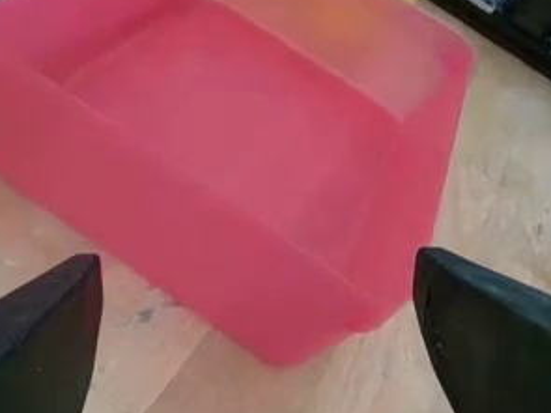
Query: If I'm looking through this camera, how far away is the point at 544,157 in centimetres? A rough figure will do. Return JSON.
Result: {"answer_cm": 48}
Query: Does the point at 409,174 lie beyond 20 centimeters of the camera? Return JSON.
Result: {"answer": true}
Query: Along the viewing direction, how far away is the point at 45,382 in centimetres? A rough figure will do. Return JSON.
Result: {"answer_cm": 8}
Query: distance from the point at 262,406 to the point at 544,157 in centimetres? A rough figure will do. Return JSON.
Result: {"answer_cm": 34}
Query: In this image, which is closer: the point at 245,303 or the point at 451,247? Return JSON.
Result: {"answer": "point at 245,303"}
Query: Please tell me the depth of the point at 161,73 as seen from the camera. [centimetres] A rough figure will do. Return JSON.
Result: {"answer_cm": 34}
Query: If I drew a straight line from the point at 451,247 to the point at 45,382, how long would it be in centimetres? A rough figure will do. Return JSON.
Result: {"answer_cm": 30}
Query: How far does the point at 161,73 sit from the point at 409,174 in centimetres? A rough figure will do. Return JSON.
Result: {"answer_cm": 15}
